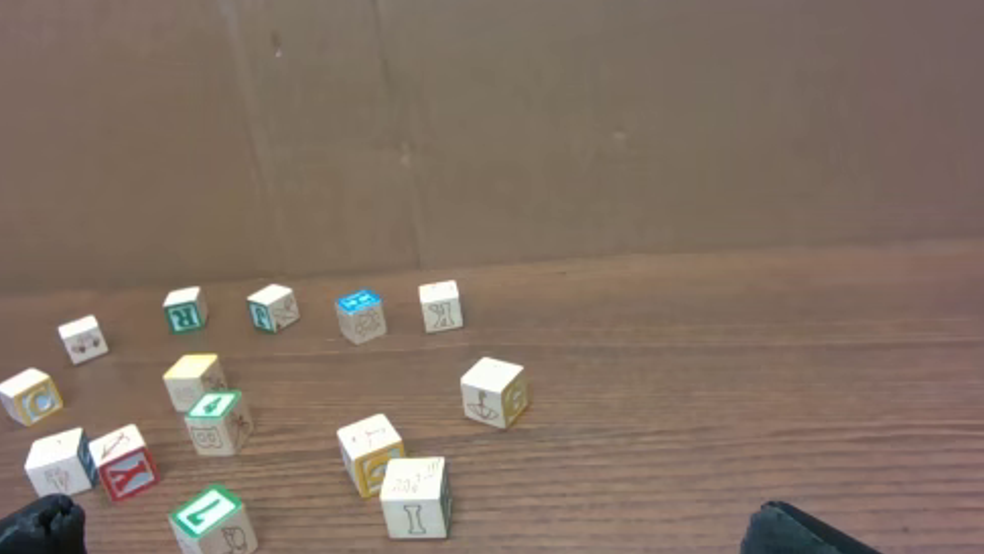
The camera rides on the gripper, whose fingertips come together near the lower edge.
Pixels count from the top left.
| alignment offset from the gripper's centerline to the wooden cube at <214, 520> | 11.0cm left, then 17.1cm down |
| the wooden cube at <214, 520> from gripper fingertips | 27.2cm |
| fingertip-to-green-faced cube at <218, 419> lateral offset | 13.7cm left |
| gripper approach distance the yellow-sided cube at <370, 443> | 22.8cm |
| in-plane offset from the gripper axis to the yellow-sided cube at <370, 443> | 3.5cm left, then 15.9cm down |
